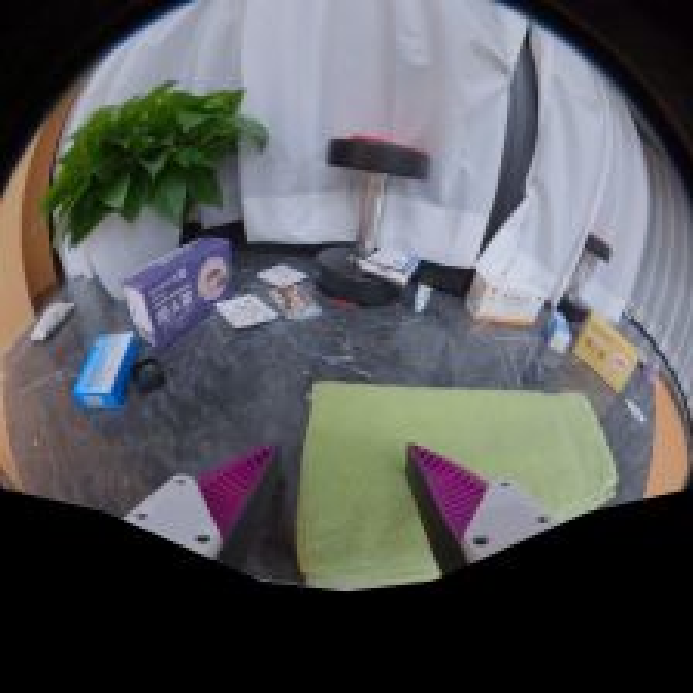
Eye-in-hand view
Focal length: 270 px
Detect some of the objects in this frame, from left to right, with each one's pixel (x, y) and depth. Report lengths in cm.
1. black round cap: [146, 375]; 25.1 cm
2. purple box: [174, 292]; 29.2 cm
3. small flat packet: [249, 310]; 38.1 cm
4. small flat packet: [283, 276]; 47.9 cm
5. small flat packet: [292, 301]; 41.9 cm
6. black dumbbell: [338, 273]; 40.8 cm
7. green towel: [357, 518]; 16.8 cm
8. small flat packet: [388, 258]; 41.6 cm
9. white tube: [422, 301]; 45.5 cm
10. white orange box: [487, 298]; 43.4 cm
11. small blue white box: [558, 329]; 41.6 cm

